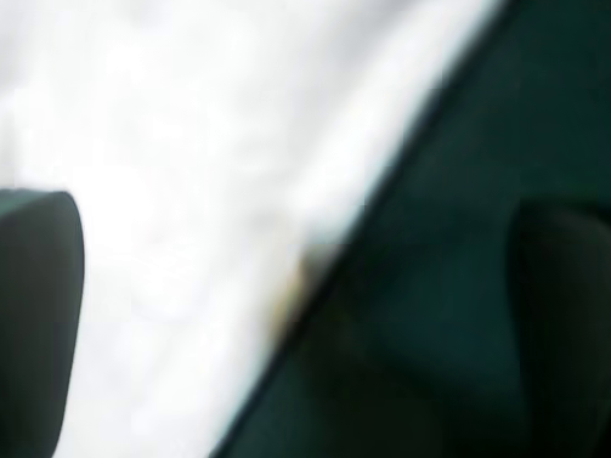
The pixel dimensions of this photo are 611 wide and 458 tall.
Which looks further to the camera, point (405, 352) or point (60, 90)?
point (60, 90)

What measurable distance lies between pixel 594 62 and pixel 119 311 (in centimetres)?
15.4

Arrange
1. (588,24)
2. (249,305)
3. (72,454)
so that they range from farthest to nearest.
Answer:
(72,454) → (249,305) → (588,24)

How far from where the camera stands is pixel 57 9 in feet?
0.692

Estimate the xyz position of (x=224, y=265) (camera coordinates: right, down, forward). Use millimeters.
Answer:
(-22, 10, 177)

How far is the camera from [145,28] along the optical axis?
18.6 cm

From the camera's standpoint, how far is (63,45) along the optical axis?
0.212 m

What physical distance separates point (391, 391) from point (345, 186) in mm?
47

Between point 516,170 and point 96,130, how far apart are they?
0.132m

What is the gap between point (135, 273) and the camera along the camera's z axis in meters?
0.203

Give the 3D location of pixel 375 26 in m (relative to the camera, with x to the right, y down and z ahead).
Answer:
(0.014, -0.041, 0.140)

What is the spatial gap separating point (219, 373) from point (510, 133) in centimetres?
10.3

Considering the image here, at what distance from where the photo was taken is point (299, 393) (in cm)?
16.8

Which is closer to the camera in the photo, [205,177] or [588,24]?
[588,24]

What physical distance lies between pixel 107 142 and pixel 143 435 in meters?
0.094

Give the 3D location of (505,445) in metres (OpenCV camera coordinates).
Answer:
(0.040, 0.044, 0.132)

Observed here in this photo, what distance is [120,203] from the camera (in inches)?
8.00

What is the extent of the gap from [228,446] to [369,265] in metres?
0.077

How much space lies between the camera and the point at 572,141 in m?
0.119

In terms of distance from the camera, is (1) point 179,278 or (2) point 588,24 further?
(1) point 179,278

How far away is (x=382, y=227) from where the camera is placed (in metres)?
0.146

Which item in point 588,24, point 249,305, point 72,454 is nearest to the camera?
point 588,24

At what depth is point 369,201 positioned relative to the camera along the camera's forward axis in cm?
14.6
